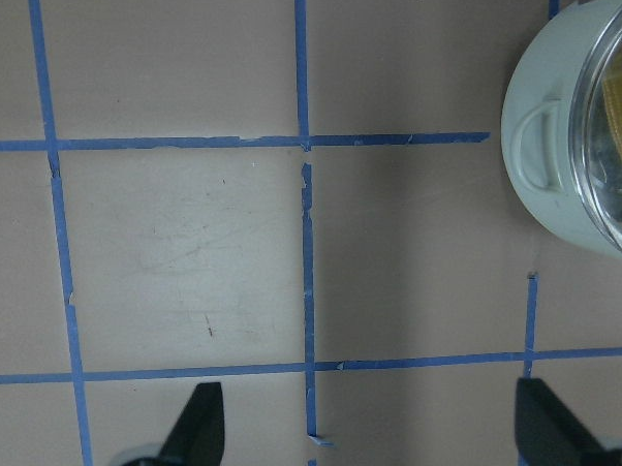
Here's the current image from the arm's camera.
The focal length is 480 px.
Where does the lid at pixel (613,106) sit laterally compared with the fingertips, in inches? Answer: right 10.0
How far in the gripper's pointing direction does the lid at pixel (613,106) lie beyond the fingertips, in inches? Leave out the unit. Answer: 11.8
In its own camera frame, must the tool tip rise or drop to point straight at the lid at pixel (613,106)? Answer: up
